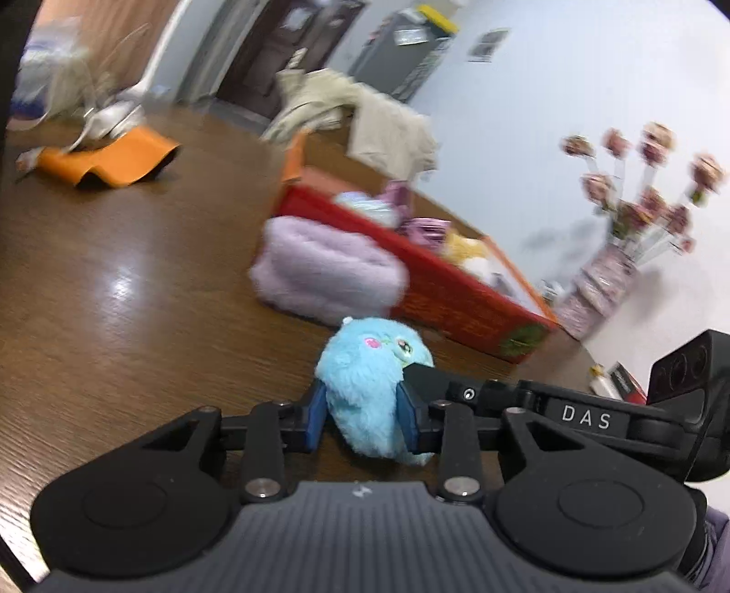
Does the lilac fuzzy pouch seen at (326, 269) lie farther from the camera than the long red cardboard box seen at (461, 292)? No.
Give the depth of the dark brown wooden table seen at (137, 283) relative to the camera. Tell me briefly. It's about 16.8 centimetres away.
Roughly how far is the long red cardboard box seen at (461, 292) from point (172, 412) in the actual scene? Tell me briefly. Somewhere around 23.9 centimetres.
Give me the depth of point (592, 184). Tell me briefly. 58.6 centimetres, roughly.
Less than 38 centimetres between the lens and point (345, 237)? Yes.
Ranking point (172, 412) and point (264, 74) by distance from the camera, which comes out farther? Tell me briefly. It's point (264, 74).
